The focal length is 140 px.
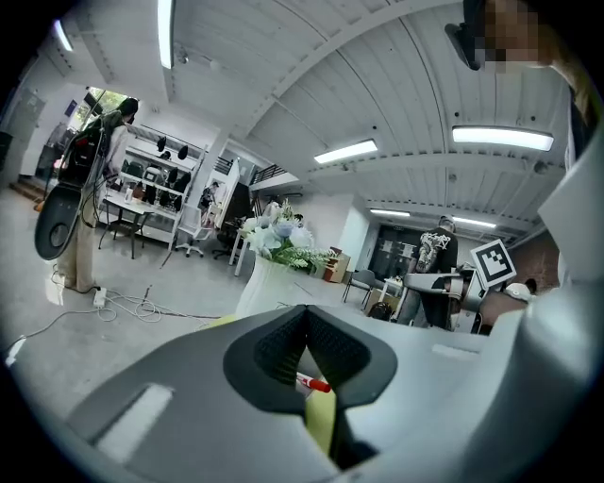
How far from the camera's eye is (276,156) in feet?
10.85

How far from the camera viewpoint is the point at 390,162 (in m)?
2.18

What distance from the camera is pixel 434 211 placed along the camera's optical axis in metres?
2.95

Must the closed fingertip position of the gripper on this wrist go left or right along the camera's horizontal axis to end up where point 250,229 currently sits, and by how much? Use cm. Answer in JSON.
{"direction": "left", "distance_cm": 11.5}

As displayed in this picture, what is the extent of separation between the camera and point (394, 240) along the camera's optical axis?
4.71 m

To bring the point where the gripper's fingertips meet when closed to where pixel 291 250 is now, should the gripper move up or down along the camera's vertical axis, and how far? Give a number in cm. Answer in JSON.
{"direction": "up", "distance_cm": 3.3}

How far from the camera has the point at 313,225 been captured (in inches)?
190.75

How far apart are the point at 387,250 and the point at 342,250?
6.484ft

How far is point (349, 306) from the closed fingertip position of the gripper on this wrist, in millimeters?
2826

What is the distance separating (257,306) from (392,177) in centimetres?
356.7

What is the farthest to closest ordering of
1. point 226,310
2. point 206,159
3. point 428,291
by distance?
point 206,159, point 226,310, point 428,291

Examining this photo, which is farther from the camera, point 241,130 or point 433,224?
point 433,224

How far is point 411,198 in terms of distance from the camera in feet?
10.45

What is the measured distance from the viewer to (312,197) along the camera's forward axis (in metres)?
5.18

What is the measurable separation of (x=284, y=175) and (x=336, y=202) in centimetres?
203.1

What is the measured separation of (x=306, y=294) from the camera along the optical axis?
98.90 inches

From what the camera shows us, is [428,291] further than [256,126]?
No

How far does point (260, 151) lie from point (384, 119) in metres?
2.72

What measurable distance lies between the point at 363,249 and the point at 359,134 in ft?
13.06

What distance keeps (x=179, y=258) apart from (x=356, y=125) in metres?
3.51

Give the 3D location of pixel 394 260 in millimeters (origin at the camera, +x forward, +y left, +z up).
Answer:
(4550, -3236, -773)

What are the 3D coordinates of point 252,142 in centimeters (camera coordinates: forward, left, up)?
(287.4, 121.5, 227.4)

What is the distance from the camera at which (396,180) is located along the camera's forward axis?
108.74 inches

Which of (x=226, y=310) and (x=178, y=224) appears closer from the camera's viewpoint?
(x=226, y=310)

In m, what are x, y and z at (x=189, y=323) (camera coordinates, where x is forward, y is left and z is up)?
(0.879, 0.942, -0.690)

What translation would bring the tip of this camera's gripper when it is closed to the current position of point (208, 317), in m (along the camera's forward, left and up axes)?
(0.951, 0.885, -0.664)

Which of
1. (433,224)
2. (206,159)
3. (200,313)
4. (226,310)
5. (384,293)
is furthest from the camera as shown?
(433,224)
